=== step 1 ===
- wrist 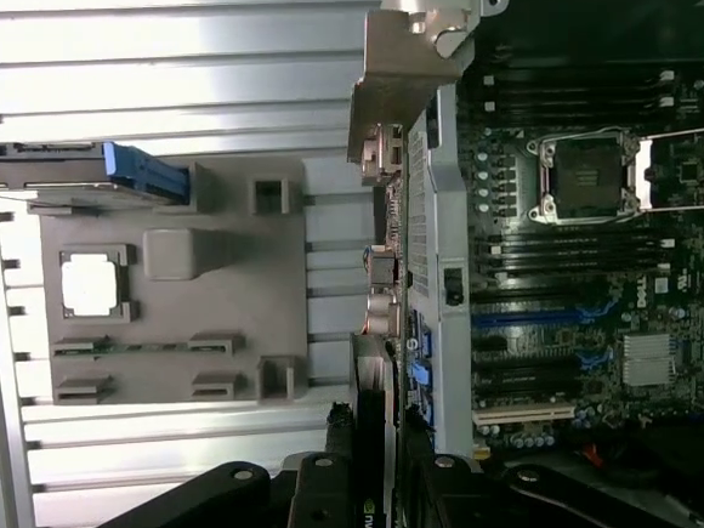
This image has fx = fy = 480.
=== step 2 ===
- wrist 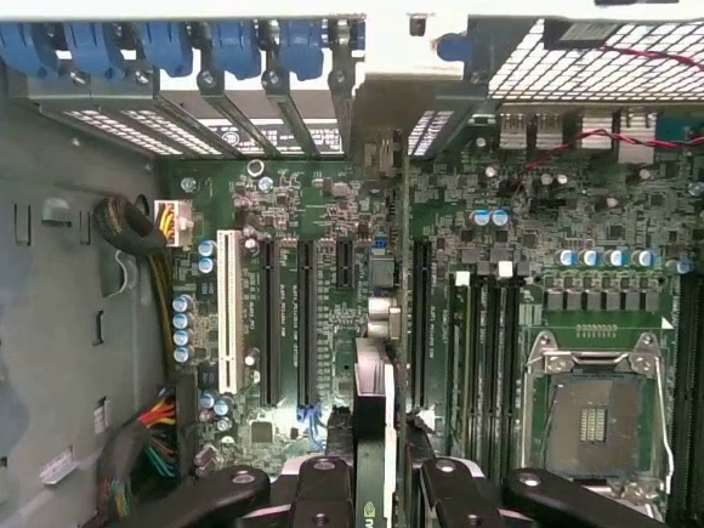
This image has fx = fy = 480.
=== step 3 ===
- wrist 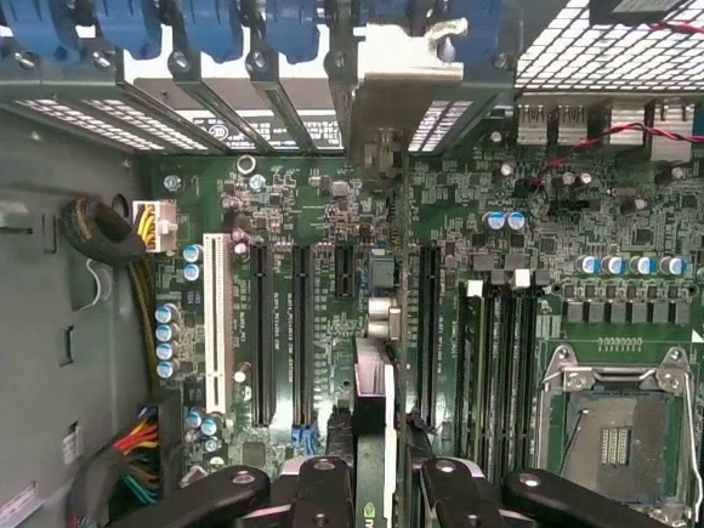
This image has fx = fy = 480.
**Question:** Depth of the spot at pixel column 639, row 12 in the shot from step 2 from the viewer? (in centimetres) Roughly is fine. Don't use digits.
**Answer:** eleven centimetres

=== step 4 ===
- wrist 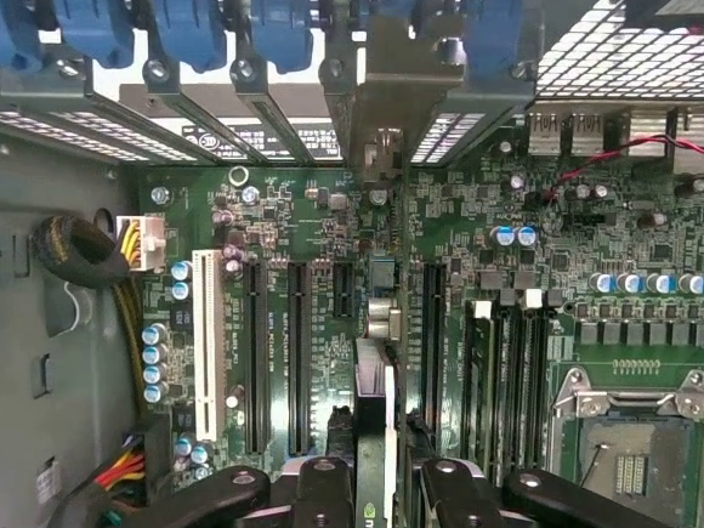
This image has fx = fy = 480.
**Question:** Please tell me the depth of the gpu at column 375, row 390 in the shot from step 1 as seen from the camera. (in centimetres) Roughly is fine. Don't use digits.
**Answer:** fourteen centimetres

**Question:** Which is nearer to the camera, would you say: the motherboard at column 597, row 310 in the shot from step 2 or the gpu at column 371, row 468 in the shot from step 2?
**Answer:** the gpu

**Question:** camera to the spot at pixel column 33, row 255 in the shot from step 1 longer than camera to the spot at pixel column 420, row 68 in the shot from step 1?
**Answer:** yes

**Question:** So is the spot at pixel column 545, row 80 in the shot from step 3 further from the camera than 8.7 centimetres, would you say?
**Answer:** yes

